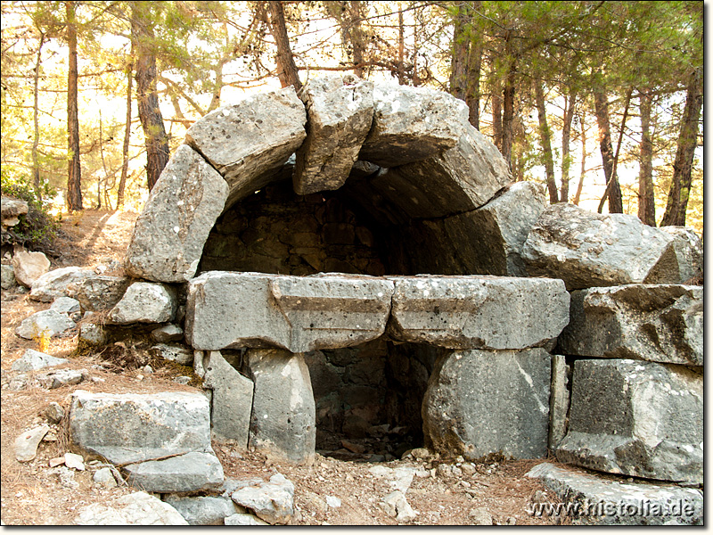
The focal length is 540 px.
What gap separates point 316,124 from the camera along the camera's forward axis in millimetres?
3574

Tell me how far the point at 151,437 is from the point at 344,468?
1.32 m

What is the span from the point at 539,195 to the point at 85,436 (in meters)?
3.50

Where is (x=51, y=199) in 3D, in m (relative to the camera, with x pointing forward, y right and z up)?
(5.80, -3.30, 0.74)

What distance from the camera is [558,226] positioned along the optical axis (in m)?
3.99

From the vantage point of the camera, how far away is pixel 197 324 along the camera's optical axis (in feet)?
10.4

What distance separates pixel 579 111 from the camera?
762 centimetres

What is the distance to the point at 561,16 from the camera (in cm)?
482

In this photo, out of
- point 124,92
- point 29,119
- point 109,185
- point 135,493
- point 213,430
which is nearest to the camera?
point 135,493

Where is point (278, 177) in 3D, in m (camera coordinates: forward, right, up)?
(5.07, -0.74, 0.85)

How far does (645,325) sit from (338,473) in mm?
2143

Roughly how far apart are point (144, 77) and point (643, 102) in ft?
19.8

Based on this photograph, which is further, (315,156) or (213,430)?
(315,156)

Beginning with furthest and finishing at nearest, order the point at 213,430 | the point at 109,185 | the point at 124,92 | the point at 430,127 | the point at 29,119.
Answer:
the point at 109,185 > the point at 124,92 > the point at 29,119 > the point at 430,127 > the point at 213,430

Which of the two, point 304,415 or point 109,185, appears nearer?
point 304,415

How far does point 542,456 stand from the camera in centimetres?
369

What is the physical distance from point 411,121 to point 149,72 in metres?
4.32

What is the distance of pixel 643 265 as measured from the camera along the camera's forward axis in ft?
12.2

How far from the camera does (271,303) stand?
327 cm

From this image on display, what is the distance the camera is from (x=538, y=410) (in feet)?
12.1

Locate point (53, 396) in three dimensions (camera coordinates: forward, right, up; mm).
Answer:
(2854, -1614, -685)

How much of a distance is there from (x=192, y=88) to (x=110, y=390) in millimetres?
3982

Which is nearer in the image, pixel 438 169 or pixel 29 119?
pixel 438 169
